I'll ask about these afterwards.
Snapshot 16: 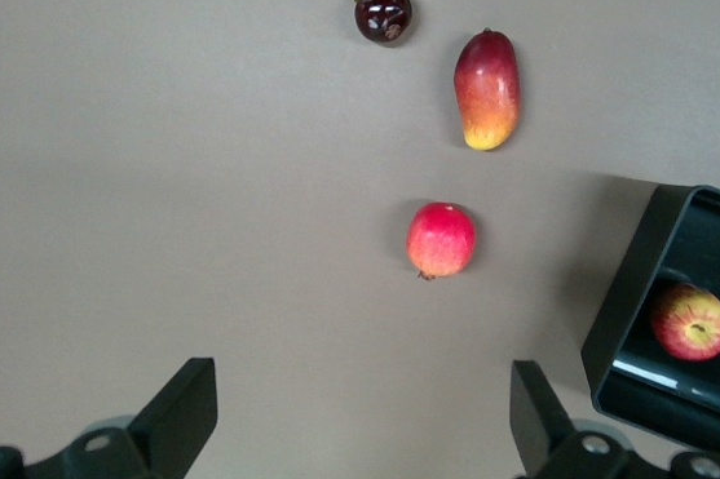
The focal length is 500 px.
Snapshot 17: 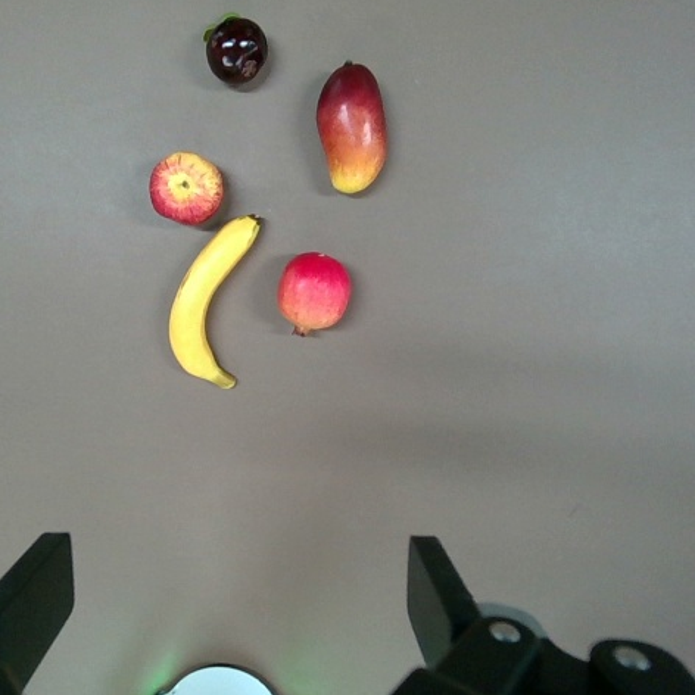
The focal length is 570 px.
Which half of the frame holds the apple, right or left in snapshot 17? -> Left.
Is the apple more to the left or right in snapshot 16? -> Right.
